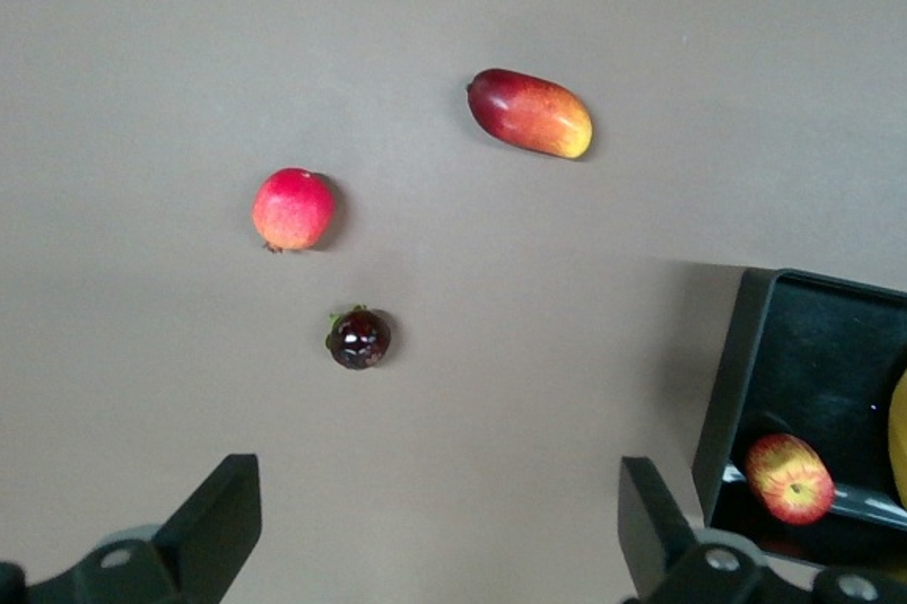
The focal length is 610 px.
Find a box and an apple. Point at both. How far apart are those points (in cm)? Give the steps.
Box: pixel (821, 346), depth ≈ 58.6 cm
Apple: pixel (789, 478), depth ≈ 53.3 cm
Difference across the image ≈ 12.3 cm
Depth difference = 58.6 − 53.3 = 5.3 cm
Distance = √(difference across the image² + depth difference²) = √(12.3² + 5.3²) = 13.4 cm
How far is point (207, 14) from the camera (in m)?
0.627
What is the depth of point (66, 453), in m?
0.700
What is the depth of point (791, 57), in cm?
56.4
